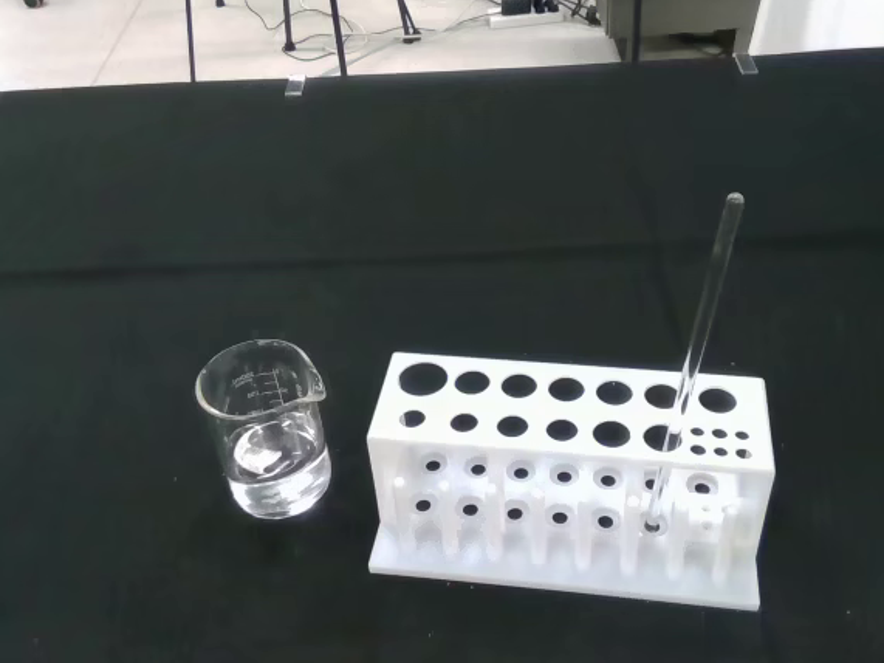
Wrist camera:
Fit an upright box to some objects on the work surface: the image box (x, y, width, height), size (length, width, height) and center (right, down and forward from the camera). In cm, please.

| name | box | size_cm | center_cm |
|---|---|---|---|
| glass beaker | [195, 339, 136, 180] | [6.7, 6.7, 9.9] | [-10.7, 6.3, 60.5] |

